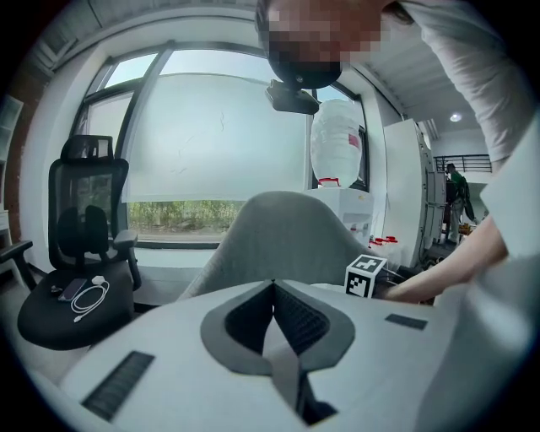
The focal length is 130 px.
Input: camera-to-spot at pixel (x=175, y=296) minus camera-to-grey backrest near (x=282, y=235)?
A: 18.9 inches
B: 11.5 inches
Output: B
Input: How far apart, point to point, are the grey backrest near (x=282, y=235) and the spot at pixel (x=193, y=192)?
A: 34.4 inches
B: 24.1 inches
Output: A
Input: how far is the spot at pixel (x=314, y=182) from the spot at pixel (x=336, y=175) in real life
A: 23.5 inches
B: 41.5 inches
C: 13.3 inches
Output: A
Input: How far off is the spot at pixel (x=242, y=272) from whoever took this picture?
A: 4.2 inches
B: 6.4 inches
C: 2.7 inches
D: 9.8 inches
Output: D
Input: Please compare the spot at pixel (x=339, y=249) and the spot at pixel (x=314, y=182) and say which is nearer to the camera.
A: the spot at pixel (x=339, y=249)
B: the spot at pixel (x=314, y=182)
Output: A
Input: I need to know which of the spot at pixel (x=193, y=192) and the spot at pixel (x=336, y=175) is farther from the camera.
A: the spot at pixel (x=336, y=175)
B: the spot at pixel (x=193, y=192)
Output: B
